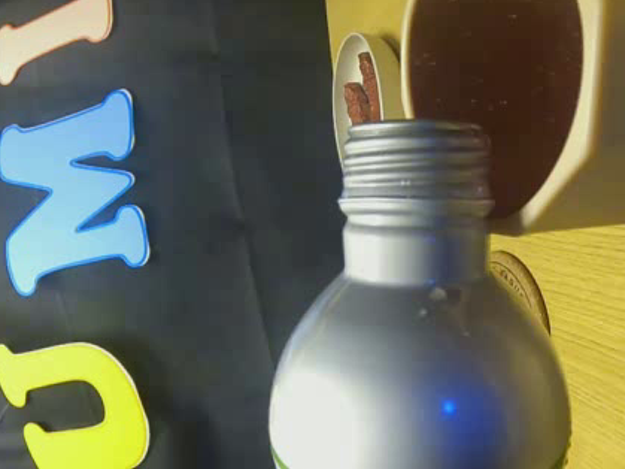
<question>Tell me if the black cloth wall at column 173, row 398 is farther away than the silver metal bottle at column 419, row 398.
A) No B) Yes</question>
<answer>B)</answer>
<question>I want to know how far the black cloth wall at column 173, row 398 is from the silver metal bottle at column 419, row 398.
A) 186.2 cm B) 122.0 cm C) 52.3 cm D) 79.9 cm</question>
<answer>D)</answer>
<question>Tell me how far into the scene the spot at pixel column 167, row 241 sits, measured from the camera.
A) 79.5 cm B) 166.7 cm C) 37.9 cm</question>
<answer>A)</answer>
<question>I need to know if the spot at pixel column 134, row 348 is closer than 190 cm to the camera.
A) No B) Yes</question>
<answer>B)</answer>
